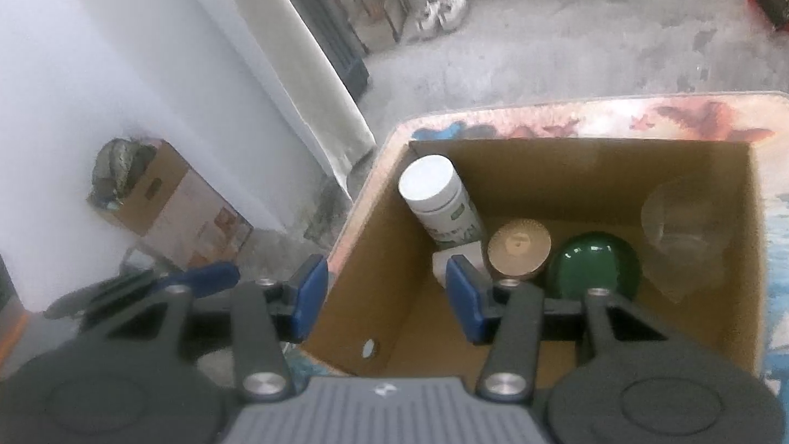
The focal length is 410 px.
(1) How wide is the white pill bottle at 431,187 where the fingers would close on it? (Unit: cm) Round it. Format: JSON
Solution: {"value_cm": 5}
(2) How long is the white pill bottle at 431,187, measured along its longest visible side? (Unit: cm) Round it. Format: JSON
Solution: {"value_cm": 9}
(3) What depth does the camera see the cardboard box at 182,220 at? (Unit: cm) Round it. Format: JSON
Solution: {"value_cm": 126}
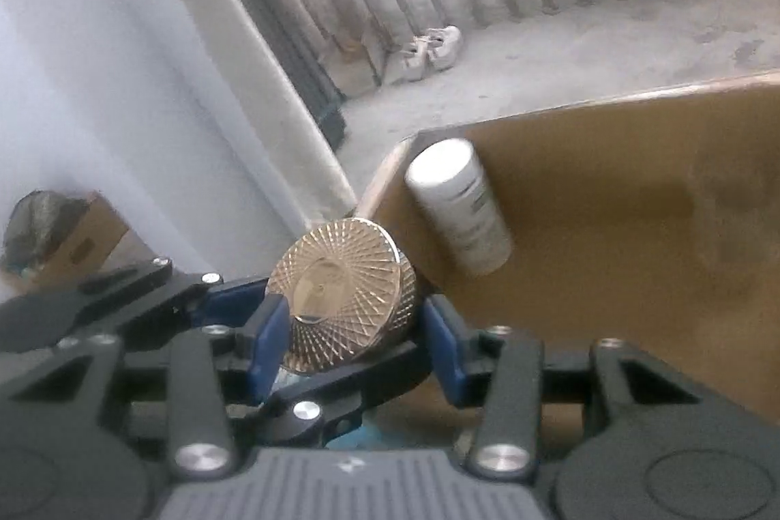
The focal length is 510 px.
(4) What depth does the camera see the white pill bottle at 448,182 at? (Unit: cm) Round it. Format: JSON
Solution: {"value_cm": 37}
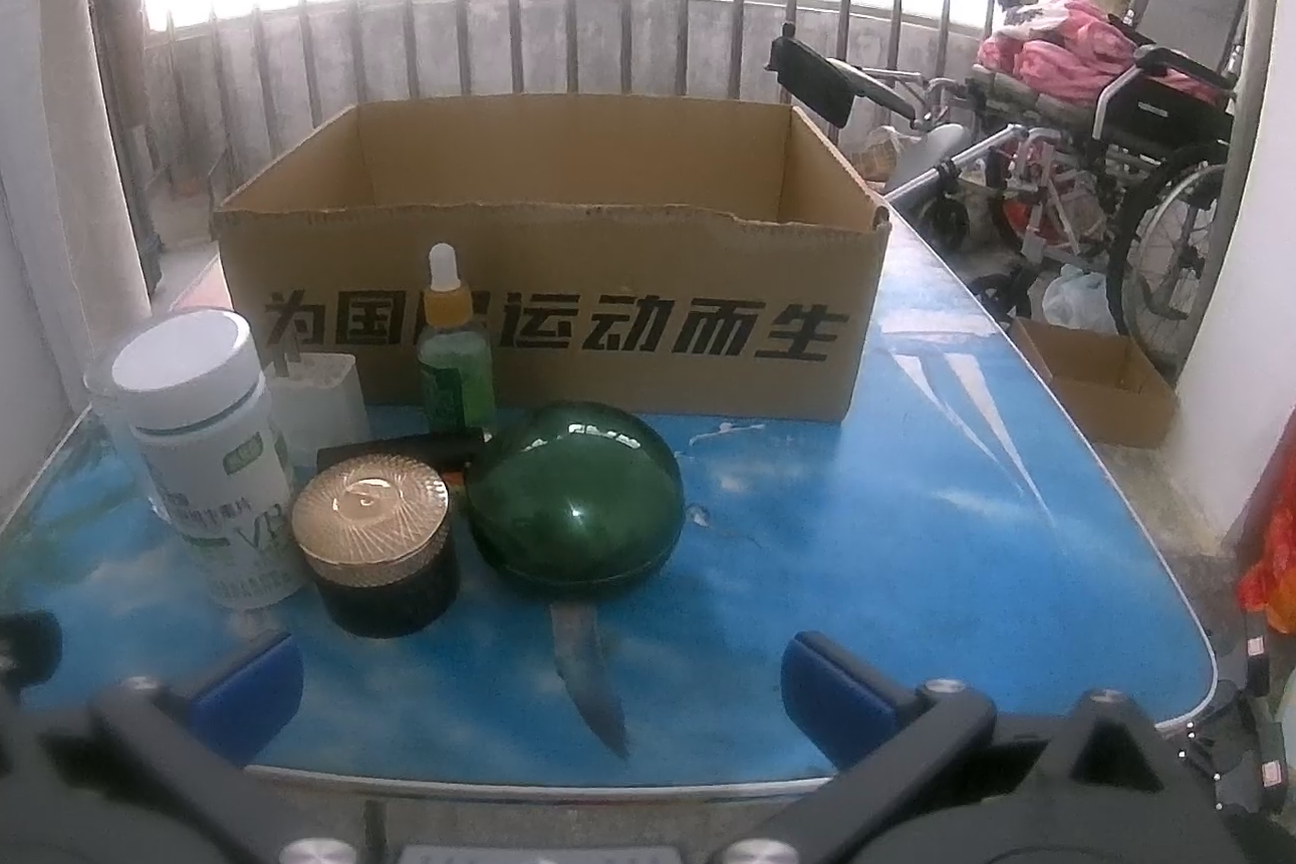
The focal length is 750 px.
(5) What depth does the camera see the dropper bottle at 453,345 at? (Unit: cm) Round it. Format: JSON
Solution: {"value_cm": 32}
